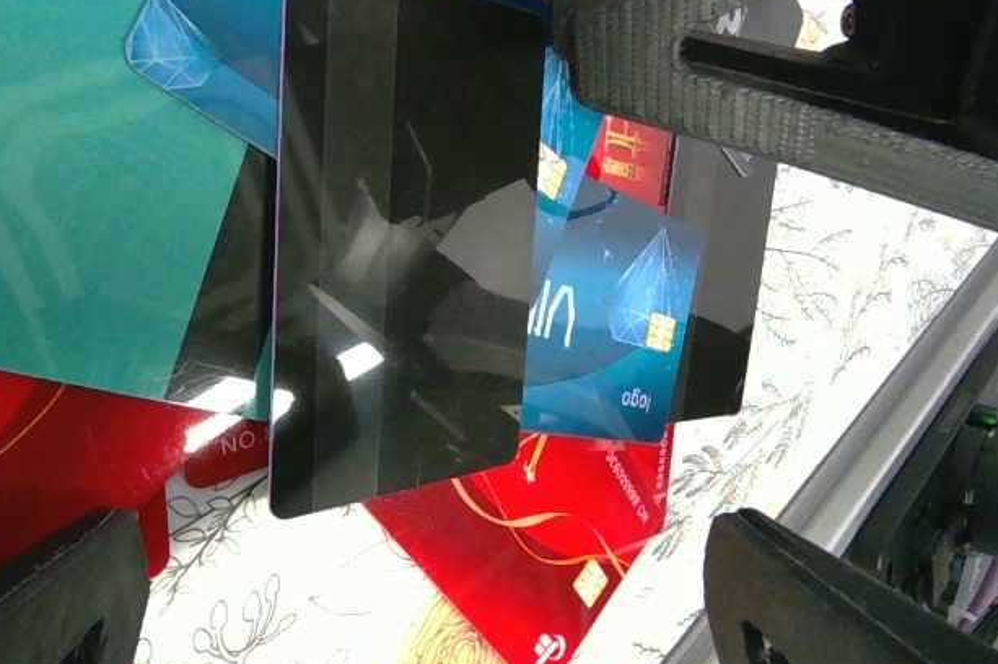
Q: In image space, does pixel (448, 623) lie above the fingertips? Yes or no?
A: no
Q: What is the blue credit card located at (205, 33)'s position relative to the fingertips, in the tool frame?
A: 1.2 inches to the left, 2.5 inches up and 1.1 inches forward
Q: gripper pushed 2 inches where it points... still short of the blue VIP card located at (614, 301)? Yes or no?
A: yes
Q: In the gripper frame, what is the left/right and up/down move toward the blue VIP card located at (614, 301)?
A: 1.6 inches to the right and 0.2 inches up
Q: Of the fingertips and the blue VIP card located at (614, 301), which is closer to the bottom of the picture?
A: the fingertips
